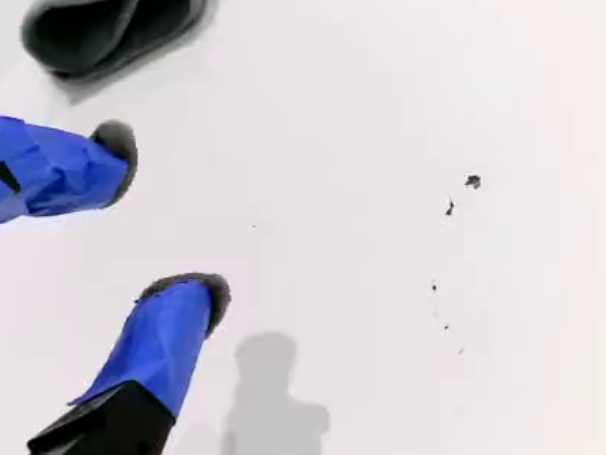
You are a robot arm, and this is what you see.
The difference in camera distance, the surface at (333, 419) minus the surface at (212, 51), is -6 cm.
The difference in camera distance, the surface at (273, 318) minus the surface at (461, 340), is 2 cm.
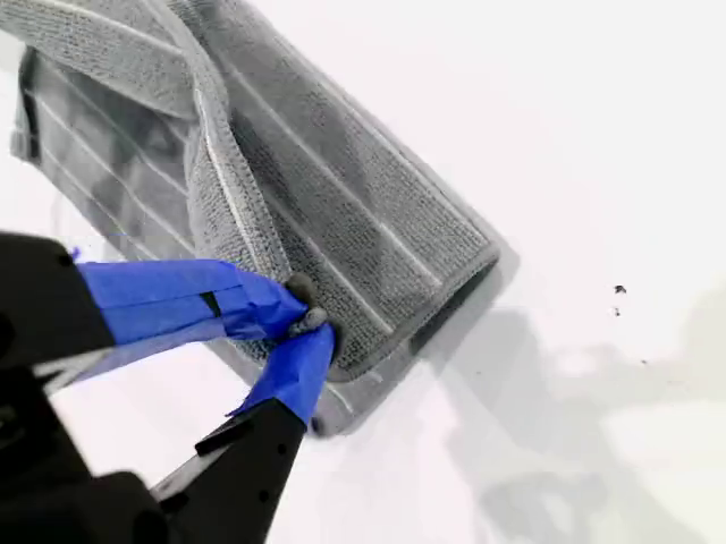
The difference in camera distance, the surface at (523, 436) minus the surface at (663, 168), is 3 cm.
